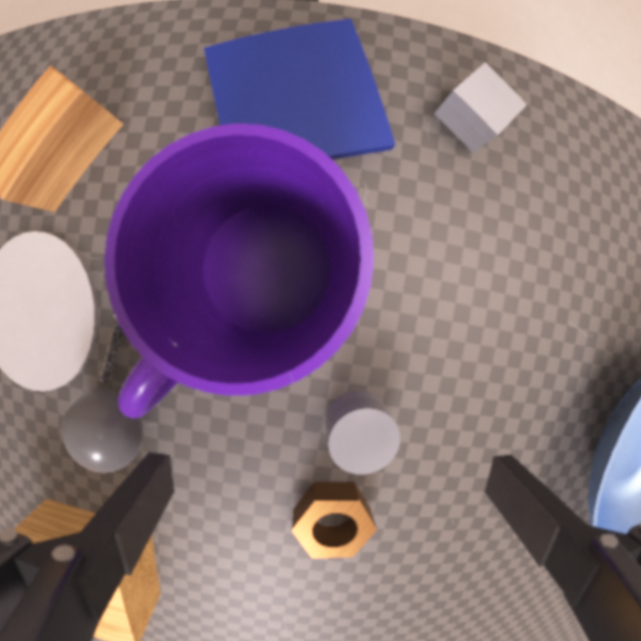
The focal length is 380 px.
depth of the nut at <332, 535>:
0.187 metres
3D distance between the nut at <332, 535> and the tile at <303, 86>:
0.236 metres
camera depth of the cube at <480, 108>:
0.148 metres
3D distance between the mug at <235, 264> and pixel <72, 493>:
0.180 metres
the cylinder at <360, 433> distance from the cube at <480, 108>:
0.159 metres
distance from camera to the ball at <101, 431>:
0.144 metres
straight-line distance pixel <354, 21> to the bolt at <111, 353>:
0.225 metres
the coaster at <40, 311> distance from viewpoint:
0.171 metres
